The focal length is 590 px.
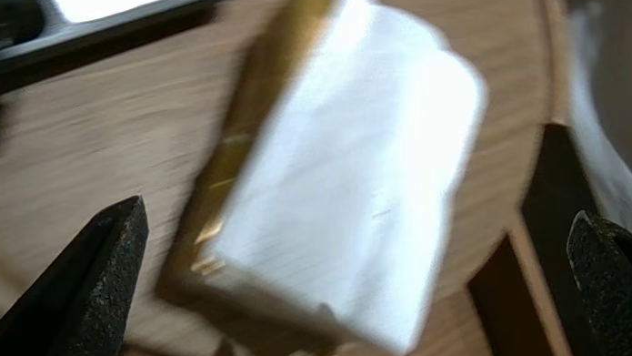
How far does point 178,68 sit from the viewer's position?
305 mm

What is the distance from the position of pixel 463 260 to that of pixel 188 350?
0.153m

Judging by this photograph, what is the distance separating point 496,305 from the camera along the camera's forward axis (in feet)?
1.403

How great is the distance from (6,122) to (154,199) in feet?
0.235

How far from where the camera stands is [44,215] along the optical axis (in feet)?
0.861

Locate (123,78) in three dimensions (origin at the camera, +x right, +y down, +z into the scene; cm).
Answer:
(-9.3, -4.7, 29.2)

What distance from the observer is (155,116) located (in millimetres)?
294

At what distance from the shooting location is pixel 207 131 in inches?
11.91

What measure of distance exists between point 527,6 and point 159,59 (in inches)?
8.41

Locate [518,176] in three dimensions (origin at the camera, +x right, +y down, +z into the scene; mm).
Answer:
(114, 0, 336)

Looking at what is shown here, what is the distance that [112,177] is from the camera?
0.278 metres

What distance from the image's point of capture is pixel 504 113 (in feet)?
1.122

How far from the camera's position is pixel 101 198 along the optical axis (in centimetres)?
27.3

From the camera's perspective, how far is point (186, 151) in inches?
11.66

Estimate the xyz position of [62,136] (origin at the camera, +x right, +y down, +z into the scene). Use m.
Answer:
(-0.116, -0.019, 0.274)
